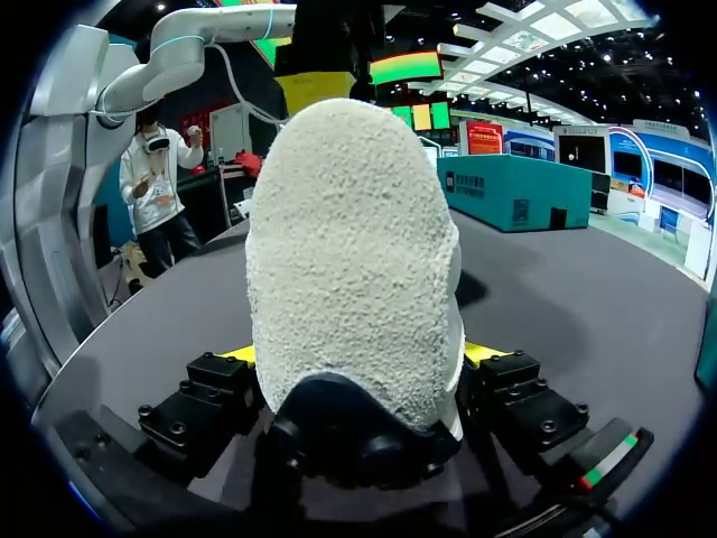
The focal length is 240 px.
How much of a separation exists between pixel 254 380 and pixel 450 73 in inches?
322.01

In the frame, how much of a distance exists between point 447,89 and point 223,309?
839.1 cm

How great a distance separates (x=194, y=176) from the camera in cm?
166.1

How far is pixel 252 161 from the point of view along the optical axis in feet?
6.86

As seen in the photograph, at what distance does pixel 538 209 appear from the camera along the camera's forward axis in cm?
35.2

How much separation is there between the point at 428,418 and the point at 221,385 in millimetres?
67

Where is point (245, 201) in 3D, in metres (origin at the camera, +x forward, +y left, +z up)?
(2.041, 1.102, 0.553)

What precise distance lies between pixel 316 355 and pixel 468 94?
8.48 metres

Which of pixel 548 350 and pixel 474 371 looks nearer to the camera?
pixel 474 371

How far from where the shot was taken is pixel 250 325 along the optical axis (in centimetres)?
18.4

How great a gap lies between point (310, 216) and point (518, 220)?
429 millimetres

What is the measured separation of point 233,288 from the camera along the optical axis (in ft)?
0.83

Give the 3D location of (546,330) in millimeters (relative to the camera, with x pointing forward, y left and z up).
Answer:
(138, -145, -56)

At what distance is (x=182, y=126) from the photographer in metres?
3.49

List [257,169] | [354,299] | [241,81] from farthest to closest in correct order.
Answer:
[241,81] > [257,169] > [354,299]

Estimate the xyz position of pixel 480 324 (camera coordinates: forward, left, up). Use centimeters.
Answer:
(16.2, -9.2, -5.1)

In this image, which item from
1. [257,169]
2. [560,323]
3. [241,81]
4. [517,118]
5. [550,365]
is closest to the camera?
[550,365]

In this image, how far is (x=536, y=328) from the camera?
14.3 centimetres

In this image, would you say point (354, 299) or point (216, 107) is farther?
point (216, 107)

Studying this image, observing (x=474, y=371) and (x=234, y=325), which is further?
(x=234, y=325)

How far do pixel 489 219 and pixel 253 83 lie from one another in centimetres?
558.0

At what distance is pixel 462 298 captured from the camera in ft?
0.66

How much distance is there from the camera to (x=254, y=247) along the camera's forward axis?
0.205 feet
